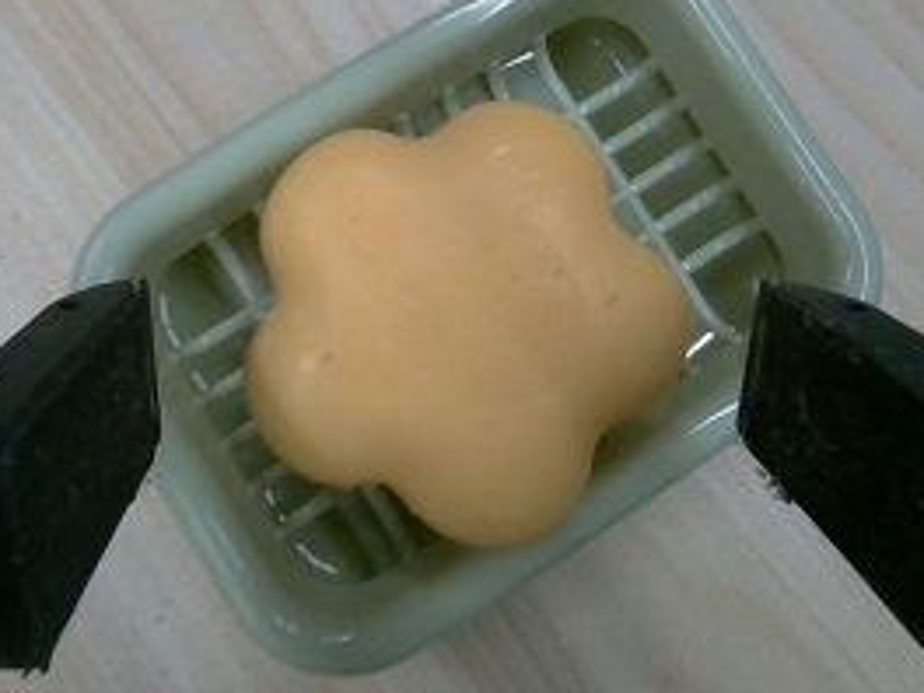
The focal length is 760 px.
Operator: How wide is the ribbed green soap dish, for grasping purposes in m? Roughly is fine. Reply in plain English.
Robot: To grasp the ribbed green soap dish, the gripper must open about 0.09 meters.
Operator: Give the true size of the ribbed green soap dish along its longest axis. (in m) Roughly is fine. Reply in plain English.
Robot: Lengthwise, the ribbed green soap dish comes in at around 0.12 meters.
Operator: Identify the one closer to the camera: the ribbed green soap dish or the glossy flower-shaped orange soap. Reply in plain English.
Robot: Looking at the ribbed green soap dish and the glossy flower-shaped orange soap, what sits nearer the lens is the glossy flower-shaped orange soap.
